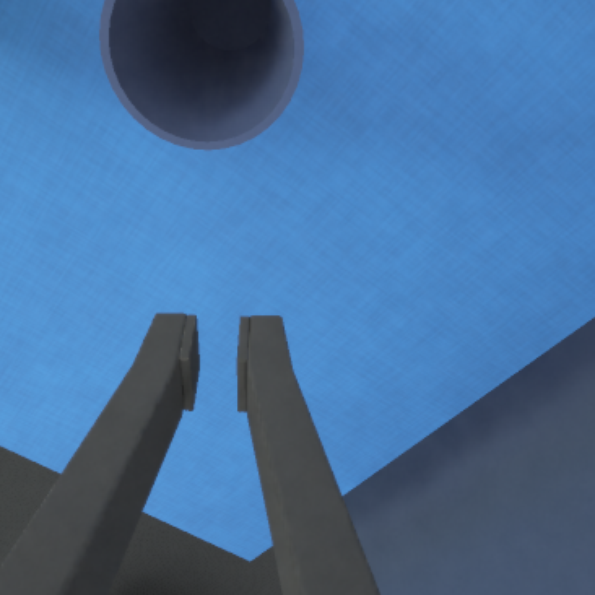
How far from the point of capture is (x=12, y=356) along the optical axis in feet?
1.274

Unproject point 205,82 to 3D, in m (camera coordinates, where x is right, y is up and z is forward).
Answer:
(-0.039, 0.093, 0.232)

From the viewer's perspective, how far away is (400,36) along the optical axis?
0.894 ft

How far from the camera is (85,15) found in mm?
261

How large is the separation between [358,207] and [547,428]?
0.278 meters

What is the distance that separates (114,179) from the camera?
1.022ft

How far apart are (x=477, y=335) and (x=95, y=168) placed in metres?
0.266

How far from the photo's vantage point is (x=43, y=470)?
1.700 metres

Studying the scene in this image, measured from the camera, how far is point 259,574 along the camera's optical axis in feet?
6.678

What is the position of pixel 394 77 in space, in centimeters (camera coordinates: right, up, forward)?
(4.9, 11.3, 28.3)

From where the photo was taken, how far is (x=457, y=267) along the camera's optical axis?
0.351 meters

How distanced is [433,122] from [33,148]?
22.1cm

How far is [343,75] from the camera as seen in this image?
0.926 feet
